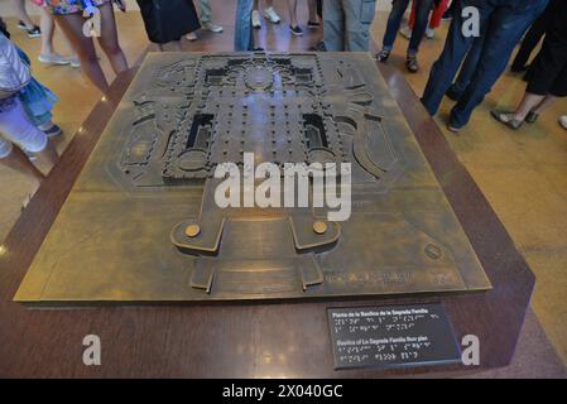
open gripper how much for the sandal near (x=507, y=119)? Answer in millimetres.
78 millimetres

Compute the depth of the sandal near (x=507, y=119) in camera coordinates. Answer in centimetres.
220.2 centimetres

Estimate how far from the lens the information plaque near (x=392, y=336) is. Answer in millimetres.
793 millimetres

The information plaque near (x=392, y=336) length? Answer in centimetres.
25.7 centimetres

